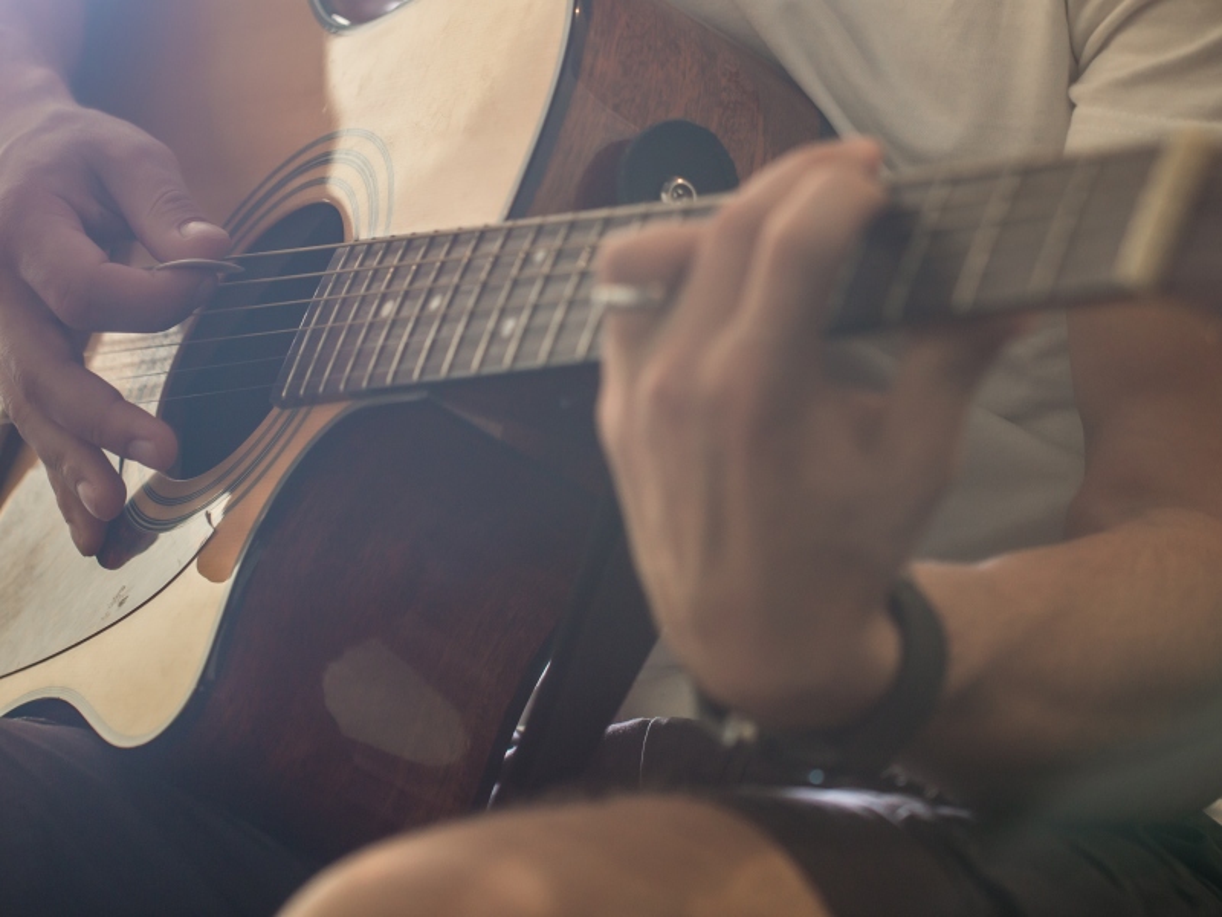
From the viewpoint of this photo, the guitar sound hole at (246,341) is 479 mm away.
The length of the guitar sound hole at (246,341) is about 100 mm.
